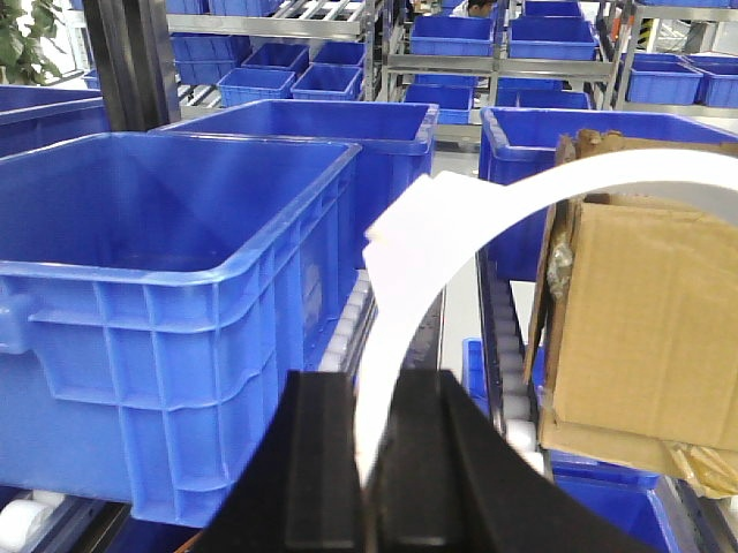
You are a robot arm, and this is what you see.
<question>Tell me the distance from the viewpoint to the spot at column 567, row 220.</question>
<answer>Around 39.4 centimeters</answer>
<question>From the camera's point of view, is the cardboard box located at column 634, row 312 more than 60 centimeters away? Yes or no?</question>
<answer>No</answer>
<question>How far does the camera sit from the spot at column 127, row 343?</question>
<answer>Around 30.6 centimeters</answer>
<question>Could you estimate how far the large blue bin located at column 174, row 277 is from the camera?</question>
<answer>Around 28.7 centimeters</answer>
<question>Taking 6.4 centimeters as the threshold, is the white curved strip located at column 461, row 219 beyond it from the camera? Yes or no?</question>
<answer>Yes</answer>
